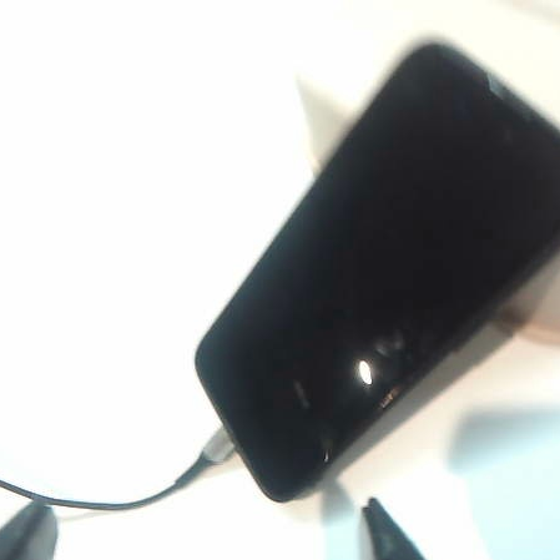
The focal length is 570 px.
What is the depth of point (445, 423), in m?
0.21
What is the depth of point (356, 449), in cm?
22.9
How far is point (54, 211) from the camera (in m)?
0.38
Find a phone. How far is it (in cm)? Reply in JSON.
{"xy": [448, 193], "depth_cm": 17.6}
